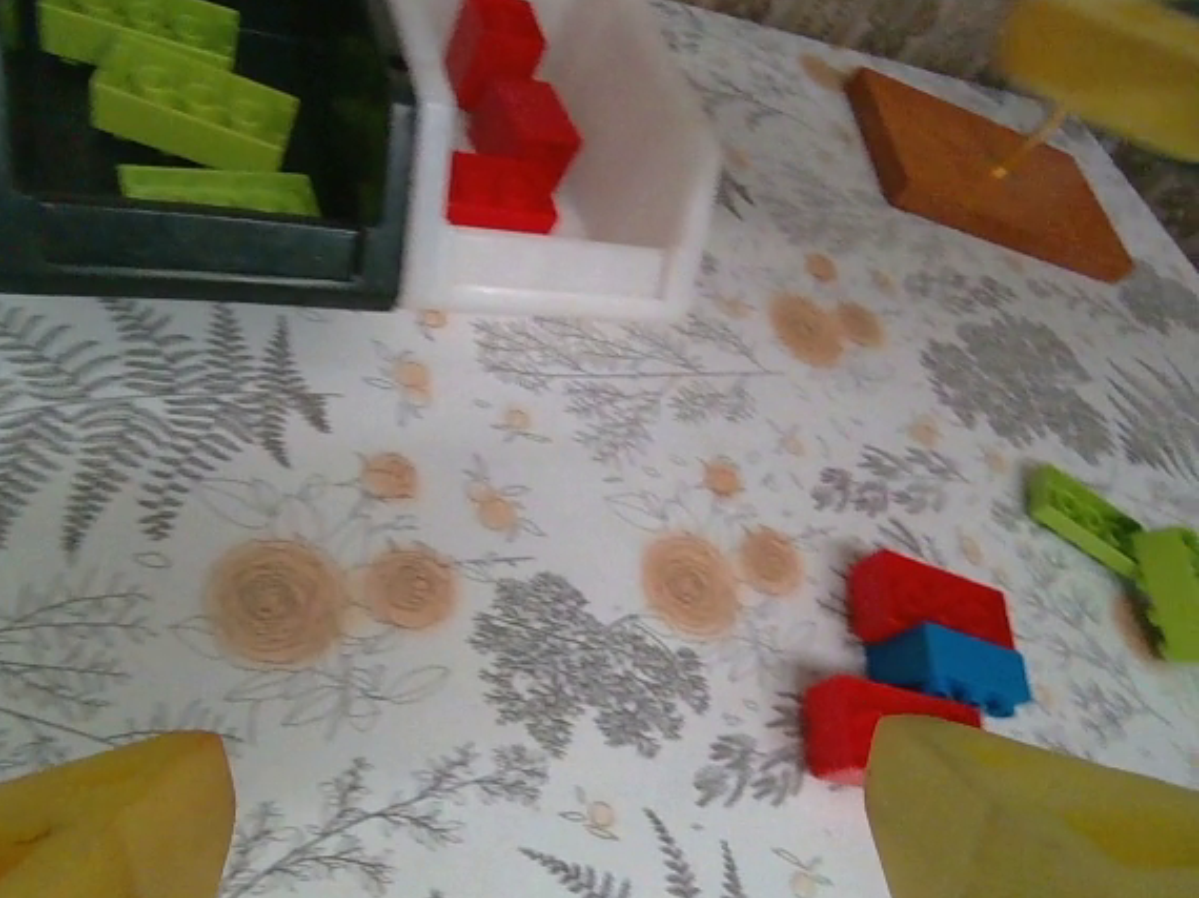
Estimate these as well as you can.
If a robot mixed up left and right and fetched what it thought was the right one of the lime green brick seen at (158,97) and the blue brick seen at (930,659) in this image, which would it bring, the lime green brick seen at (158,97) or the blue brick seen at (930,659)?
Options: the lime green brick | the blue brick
the lime green brick

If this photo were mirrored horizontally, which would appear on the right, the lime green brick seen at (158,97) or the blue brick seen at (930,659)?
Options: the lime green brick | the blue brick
the lime green brick

